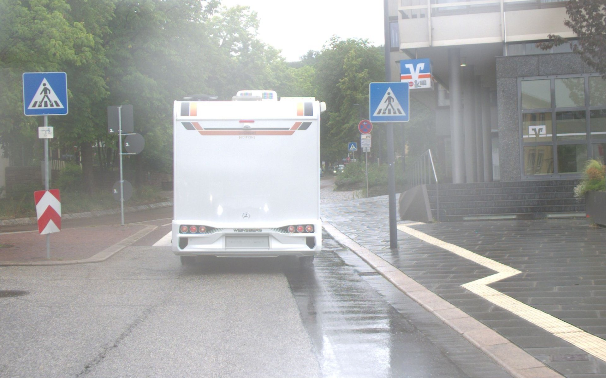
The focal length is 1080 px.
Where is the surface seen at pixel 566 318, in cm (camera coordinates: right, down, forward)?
(263, 132, 1070)

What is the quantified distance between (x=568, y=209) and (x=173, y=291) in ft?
44.0

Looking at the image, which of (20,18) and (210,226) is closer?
(210,226)

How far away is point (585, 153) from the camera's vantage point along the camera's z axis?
1282 inches

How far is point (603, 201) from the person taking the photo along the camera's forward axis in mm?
22596

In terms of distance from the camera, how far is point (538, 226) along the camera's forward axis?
26213 mm

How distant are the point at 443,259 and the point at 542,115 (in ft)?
65.4

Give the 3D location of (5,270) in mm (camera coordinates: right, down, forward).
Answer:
(-4779, 1365, 17475)

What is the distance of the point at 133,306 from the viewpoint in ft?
41.2

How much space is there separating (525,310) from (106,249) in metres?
11.7

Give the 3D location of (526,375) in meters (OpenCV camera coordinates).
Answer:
(1.68, 1.42, 8.07)

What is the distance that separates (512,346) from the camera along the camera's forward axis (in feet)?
30.4

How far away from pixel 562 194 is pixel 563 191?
36 cm

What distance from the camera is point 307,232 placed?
15513 mm

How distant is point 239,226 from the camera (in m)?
15.9

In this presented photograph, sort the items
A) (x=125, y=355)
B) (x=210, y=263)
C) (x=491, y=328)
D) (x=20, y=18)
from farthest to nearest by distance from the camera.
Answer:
(x=20, y=18) → (x=210, y=263) → (x=491, y=328) → (x=125, y=355)

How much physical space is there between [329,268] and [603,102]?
18.6 meters

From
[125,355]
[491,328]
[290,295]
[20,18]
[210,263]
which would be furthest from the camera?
[20,18]

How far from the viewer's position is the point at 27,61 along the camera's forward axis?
21.0 m

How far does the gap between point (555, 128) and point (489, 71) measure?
554 inches

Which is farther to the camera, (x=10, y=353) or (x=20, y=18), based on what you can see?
(x=20, y=18)

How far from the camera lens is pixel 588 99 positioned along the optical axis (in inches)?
1281

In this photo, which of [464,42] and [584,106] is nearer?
[584,106]
